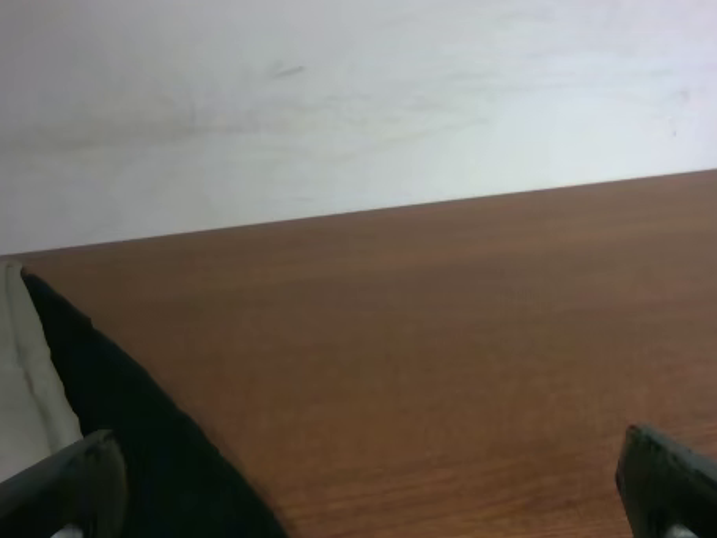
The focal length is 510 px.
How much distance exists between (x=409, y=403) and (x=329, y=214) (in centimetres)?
35.3

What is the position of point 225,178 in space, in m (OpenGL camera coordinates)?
(-0.159, 0.108, -0.620)

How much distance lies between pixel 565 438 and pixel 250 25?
490mm

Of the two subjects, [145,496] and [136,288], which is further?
[136,288]

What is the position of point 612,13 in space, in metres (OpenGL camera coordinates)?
(0.274, 0.276, -0.540)

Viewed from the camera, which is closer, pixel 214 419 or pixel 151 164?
pixel 214 419

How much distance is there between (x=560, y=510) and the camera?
0.840 feet

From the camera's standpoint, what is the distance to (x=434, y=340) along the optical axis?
39.0 cm

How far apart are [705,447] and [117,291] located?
49.7 centimetres

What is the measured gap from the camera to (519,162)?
0.619 meters

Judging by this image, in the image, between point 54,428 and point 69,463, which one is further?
point 54,428

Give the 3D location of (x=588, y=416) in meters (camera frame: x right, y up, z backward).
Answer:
(0.142, -0.091, -0.308)

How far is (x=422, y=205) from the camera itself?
0.622 metres

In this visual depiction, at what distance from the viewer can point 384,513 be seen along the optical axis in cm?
26.7

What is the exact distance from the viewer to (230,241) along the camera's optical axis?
1.921ft

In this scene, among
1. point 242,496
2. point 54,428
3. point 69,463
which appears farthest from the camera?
point 54,428

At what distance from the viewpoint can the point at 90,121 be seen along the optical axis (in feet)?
1.915

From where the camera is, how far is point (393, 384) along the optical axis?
353mm

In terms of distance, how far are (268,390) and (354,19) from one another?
0.396 metres

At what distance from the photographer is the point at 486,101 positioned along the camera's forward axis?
58.3 centimetres

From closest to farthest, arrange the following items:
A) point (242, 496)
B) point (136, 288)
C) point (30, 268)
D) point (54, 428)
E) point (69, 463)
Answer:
point (69, 463), point (242, 496), point (54, 428), point (136, 288), point (30, 268)

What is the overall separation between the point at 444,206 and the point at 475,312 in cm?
22.2

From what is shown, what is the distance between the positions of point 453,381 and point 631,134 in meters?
0.440
